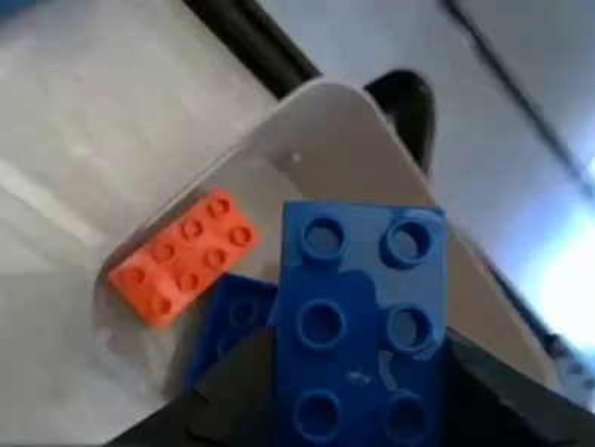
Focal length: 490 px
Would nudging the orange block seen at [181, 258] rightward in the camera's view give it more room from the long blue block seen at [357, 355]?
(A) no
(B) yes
(A) no

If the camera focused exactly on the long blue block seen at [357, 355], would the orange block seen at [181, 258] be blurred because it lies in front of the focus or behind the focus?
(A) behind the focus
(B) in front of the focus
(A) behind the focus

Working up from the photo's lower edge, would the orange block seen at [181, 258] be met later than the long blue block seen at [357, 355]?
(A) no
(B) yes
(B) yes

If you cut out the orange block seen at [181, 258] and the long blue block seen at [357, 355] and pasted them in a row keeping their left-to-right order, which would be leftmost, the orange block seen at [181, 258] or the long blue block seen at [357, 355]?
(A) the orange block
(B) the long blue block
(A) the orange block

